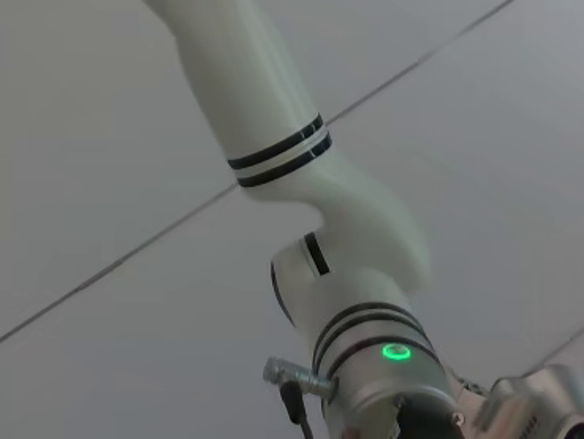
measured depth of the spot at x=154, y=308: 0.896m
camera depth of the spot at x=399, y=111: 0.933m
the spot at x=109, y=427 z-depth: 0.906m
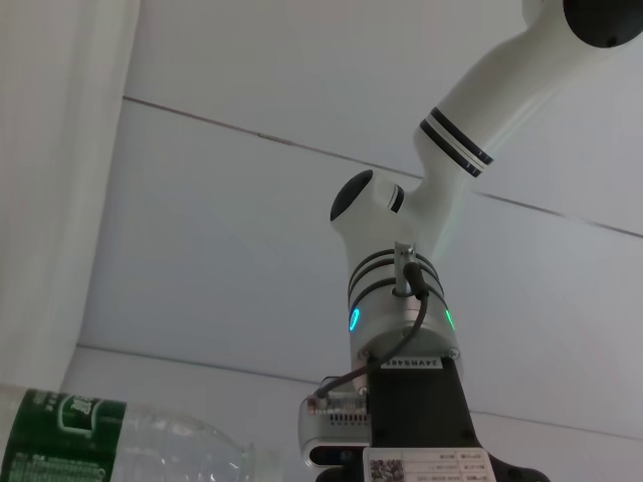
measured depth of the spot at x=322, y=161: 0.786m
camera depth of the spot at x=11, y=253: 0.363m
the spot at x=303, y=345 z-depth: 0.910m
